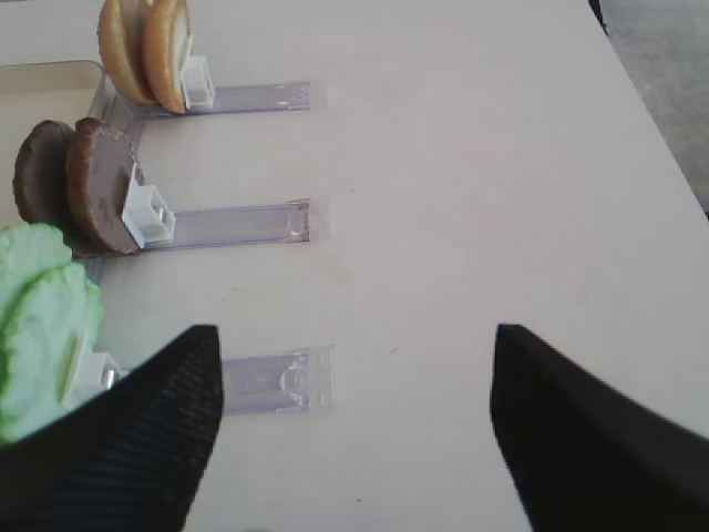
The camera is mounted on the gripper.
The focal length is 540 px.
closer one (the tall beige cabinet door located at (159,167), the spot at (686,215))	No tall beige cabinet door in view
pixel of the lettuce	(39,321)
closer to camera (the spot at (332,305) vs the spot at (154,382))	The spot at (154,382)
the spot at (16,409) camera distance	9.5 inches
